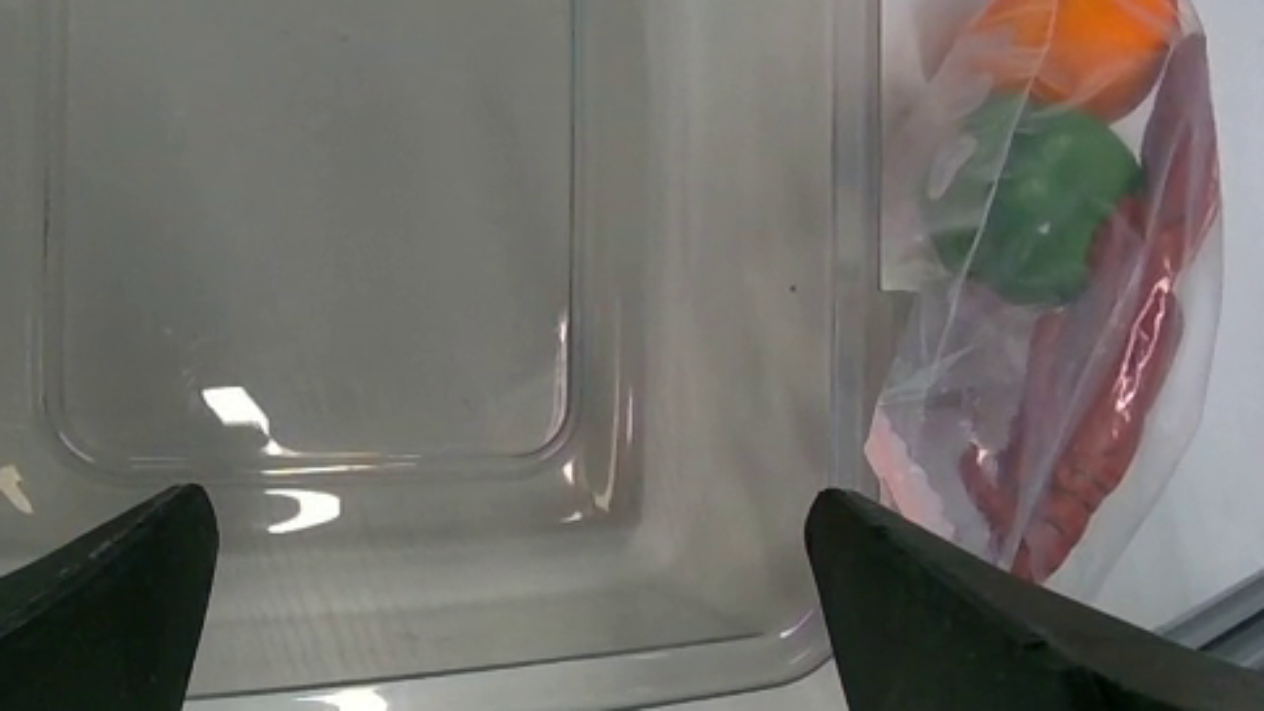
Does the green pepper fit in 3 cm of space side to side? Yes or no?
no

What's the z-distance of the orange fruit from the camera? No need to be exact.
40 cm

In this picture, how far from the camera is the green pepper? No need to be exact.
38 cm

